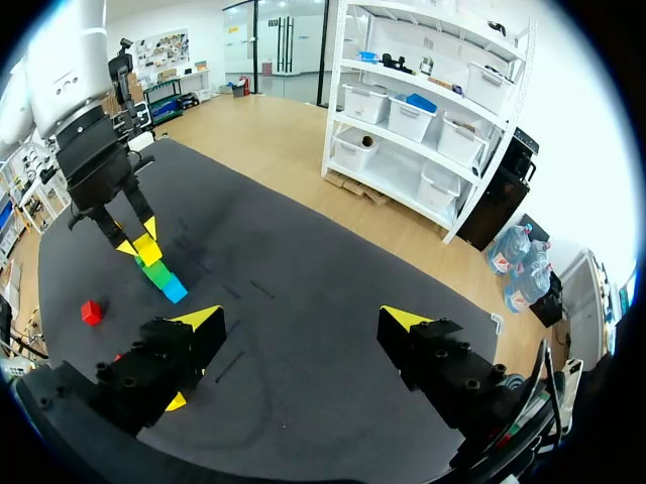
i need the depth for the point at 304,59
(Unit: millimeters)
2481 mm
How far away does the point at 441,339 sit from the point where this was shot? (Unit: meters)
0.062 m
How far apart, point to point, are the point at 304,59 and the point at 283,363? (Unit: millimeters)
3660 mm
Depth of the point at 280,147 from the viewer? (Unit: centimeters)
194.9 cm
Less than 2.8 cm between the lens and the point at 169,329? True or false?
false
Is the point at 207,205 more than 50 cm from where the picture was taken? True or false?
false
